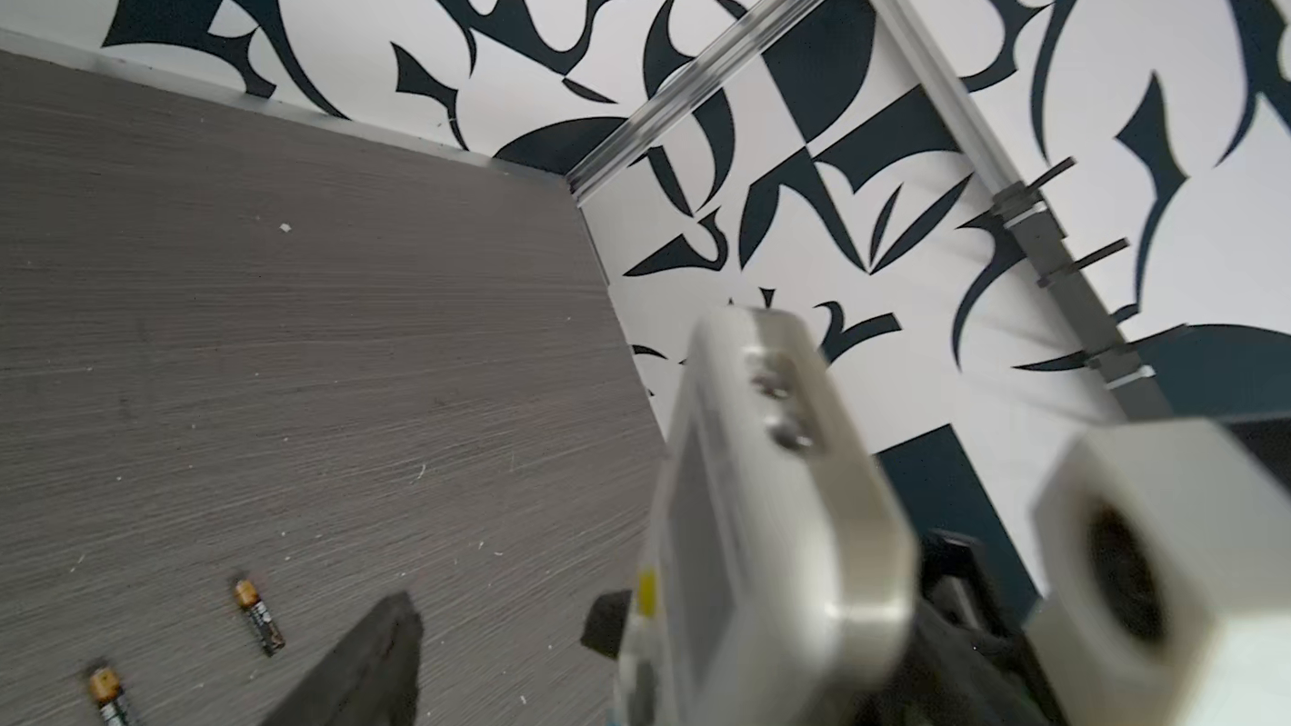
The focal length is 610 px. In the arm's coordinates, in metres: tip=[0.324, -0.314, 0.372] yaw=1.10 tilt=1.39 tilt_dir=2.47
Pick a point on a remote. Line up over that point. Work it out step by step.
Remote: pixel (776, 567)
Going straight down, the gripper lands at: (637, 636)
Offset right in the image: about -0.017 m (measured in the arm's xy plane; from this camera angle, the point appears right of the landing spot)
Offset up in the image: about -0.008 m (measured in the arm's xy plane; from this camera angle, the point appears above the landing spot)
Image right, in the arm's axes = (cos(yaw), sin(yaw)) = (cos(1.10), sin(1.10)) = (0.454, 0.891)
Image up, in the arm's axes = (-sin(yaw), cos(yaw)) = (-0.891, 0.454)
Move = offset right * image right + offset up * image up = -0.017 * (0.454, 0.891) + (-0.008) * (-0.891, 0.454) = (-0.001, -0.019) m
Target = tip + move = (0.324, -0.314) + (-0.001, -0.019) = (0.323, -0.333) m
Distance to move = sqrt((-0.001)^2 + (-0.019)^2) = 0.019 m
Already lined up (within 0.02 m)? 0.019 < 0.02, so yes
